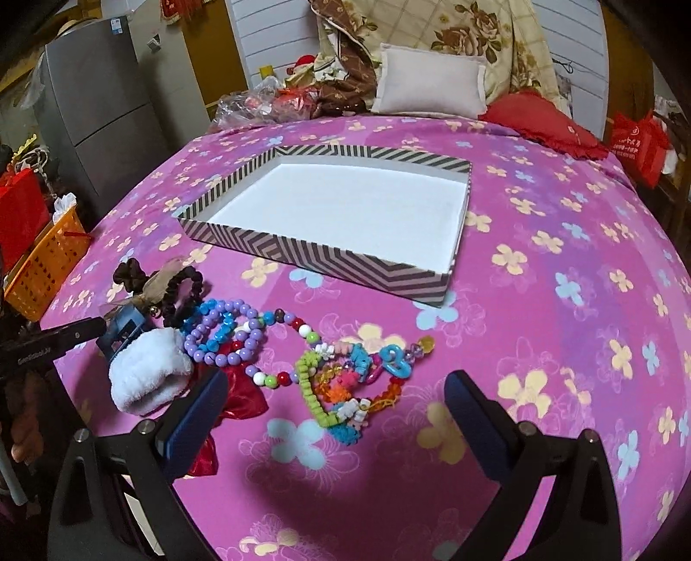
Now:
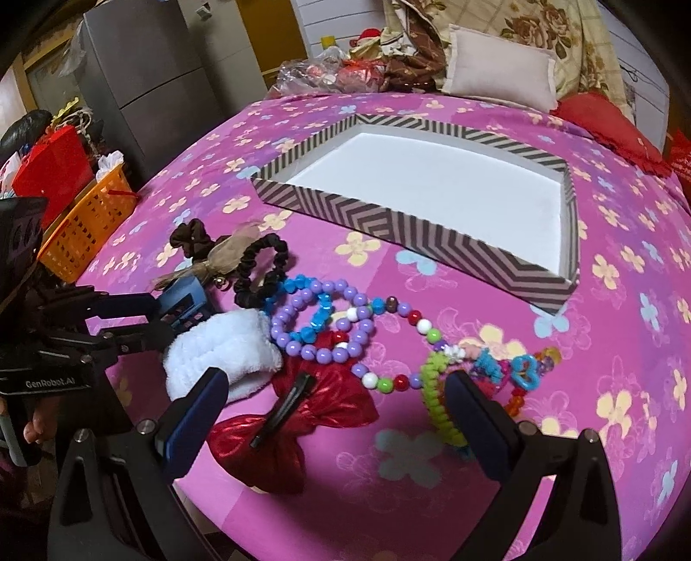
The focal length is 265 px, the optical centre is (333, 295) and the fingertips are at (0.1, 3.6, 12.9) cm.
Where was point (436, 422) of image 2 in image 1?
[311, 409]
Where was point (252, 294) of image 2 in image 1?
[173, 317]
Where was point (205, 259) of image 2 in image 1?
[141, 292]
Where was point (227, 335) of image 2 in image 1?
[151, 348]
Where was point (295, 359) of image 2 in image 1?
[202, 365]
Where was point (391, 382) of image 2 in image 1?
[275, 378]
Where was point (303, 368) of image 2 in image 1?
[208, 372]
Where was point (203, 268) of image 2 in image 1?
[139, 299]
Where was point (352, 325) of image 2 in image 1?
[248, 336]
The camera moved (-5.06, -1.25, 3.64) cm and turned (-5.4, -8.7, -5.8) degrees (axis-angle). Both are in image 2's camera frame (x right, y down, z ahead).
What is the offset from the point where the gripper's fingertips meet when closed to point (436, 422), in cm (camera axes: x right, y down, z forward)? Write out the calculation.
Same point in image 1: (311, 409)
Lens distortion: too large to triangulate
Depth by eye ~ 12.0 cm
Right of the camera ~ 5.4 cm
Down from the camera ~ 6.7 cm
From the fingertips = (right, down, depth) - fingertips = (5.4, 6.7, 12.0) - (0.1, 3.6, 12.9) = (5.3, 3.1, -0.9) cm
Between the fingers? no
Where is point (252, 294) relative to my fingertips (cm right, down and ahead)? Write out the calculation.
Same point in image 1: (173, 317)
Lens distortion: too large to triangulate
Depth by eye ~ 18.8 cm
Right of the camera ~ -5.9 cm
Down from the camera ~ -0.1 cm
From the fingertips = (right, down, depth) - fingertips = (-5.9, -0.1, 18.8) - (0.1, 3.6, 12.9) = (-6.0, -3.7, 5.9) cm
Between the fingers? no
